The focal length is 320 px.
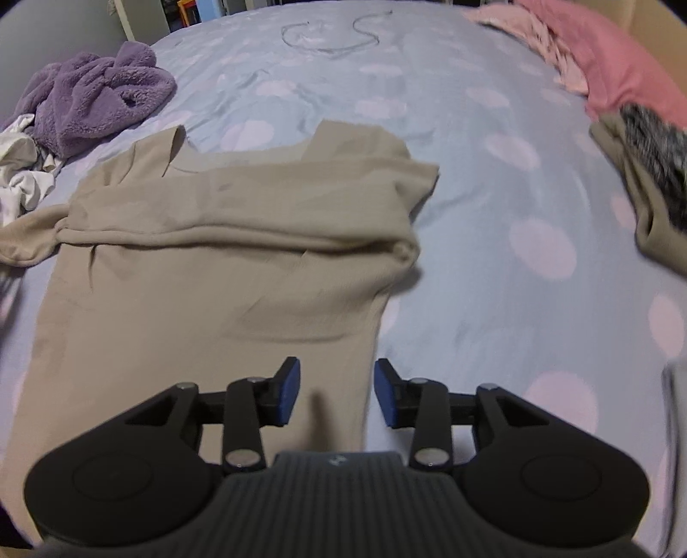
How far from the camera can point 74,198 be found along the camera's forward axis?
304 millimetres

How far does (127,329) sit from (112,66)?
62.5 centimetres

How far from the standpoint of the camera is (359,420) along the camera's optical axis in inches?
7.60

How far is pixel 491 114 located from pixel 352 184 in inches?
11.02

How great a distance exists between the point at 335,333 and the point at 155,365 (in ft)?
0.47

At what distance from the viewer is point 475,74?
0.45 metres

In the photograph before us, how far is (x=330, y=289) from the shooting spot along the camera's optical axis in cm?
23.5

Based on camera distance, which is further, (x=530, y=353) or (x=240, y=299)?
(x=240, y=299)

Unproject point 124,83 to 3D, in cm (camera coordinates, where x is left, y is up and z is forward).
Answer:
(41.4, 40.3, 42.3)

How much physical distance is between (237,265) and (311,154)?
0.15m

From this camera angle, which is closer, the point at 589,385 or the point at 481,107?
the point at 589,385

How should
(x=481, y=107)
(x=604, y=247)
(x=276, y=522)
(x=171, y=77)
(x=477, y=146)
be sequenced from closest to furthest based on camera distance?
(x=276, y=522) < (x=604, y=247) < (x=477, y=146) < (x=481, y=107) < (x=171, y=77)

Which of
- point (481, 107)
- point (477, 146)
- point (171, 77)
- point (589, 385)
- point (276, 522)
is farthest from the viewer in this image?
point (171, 77)

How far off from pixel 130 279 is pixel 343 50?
0.59 m

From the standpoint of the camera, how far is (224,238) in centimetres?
25.4

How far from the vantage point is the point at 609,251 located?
0.24m

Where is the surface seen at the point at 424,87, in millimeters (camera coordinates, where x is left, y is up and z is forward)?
(-133, 313, 412)

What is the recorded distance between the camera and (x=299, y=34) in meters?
0.62

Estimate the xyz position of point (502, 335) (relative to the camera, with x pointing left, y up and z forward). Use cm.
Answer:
(-12.1, -3.3, 21.3)

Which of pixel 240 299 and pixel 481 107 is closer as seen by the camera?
pixel 240 299

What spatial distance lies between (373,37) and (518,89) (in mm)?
364

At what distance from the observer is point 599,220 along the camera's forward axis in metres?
0.26

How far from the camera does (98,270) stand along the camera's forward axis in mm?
270
